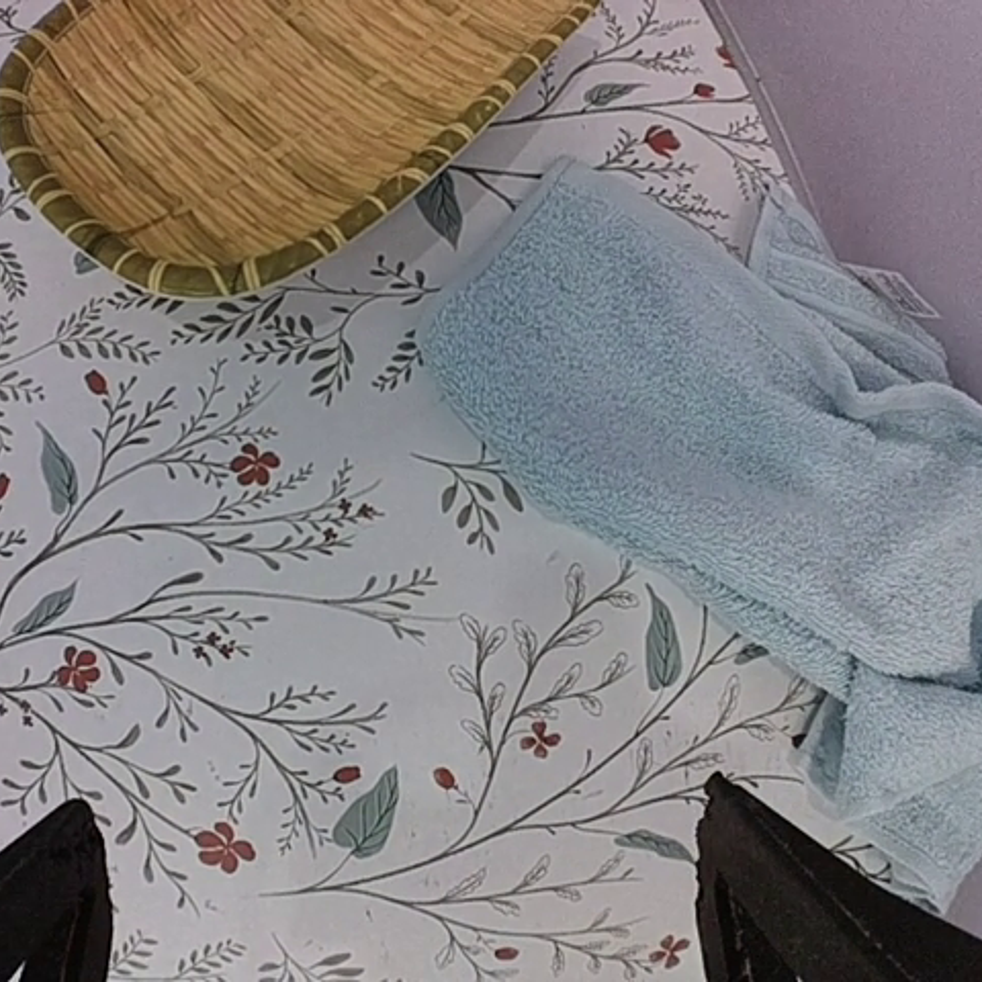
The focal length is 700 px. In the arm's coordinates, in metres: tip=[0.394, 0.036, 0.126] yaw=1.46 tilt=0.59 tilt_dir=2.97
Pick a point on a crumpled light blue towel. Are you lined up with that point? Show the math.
Crumpled light blue towel: pixel (719, 449)
Going straight down, the gripper lands at: (386, 710)
Offset right in the image ≈ 0.110 m
Offset up in the image ≈ 0.079 m
Image right, in the arm's axes = (cos(yaw), sin(yaw)) = (cos(1.46), sin(1.46)) = (0.111, 0.994)
Image up, in the arm's axes = (-sin(yaw), cos(yaw)) = (-0.994, 0.111)
Move = offset right × image right + offset up × image up = 0.110 × (0.111, 0.994) + 0.079 × (-0.994, 0.111) = (-0.066, 0.118) m
New position = tip + move = (0.394, 0.036) + (-0.066, 0.118) = (0.328, 0.154) m
Length of the move = √((-0.066)² + 0.118²) = 0.135 m
Lined up (within 0.02 m)? 0.135 ≥ 0.02, so no
